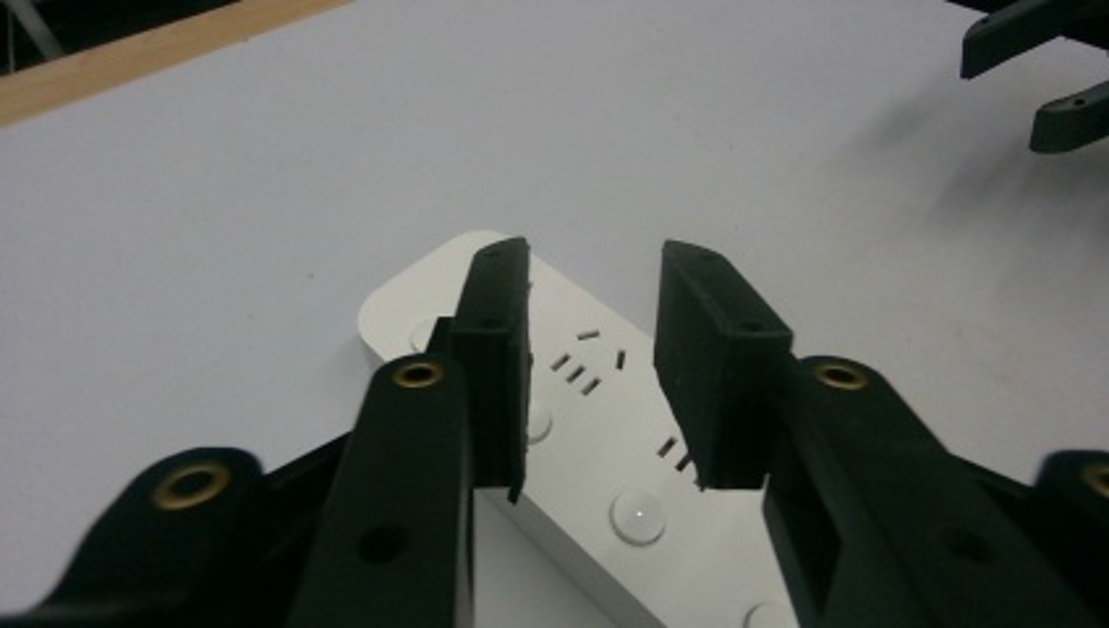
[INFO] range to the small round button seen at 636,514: 0.15m.
